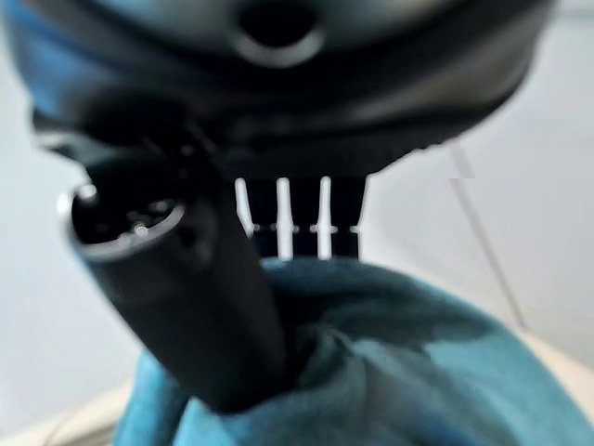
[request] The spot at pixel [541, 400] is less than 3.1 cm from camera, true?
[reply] no
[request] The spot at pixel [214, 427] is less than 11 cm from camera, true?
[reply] yes
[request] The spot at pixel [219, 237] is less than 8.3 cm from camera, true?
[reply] yes
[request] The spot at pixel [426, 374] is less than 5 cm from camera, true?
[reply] no
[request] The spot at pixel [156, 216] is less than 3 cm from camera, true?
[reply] no
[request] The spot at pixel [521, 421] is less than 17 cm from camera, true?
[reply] yes
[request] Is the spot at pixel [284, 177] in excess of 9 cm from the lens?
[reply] no
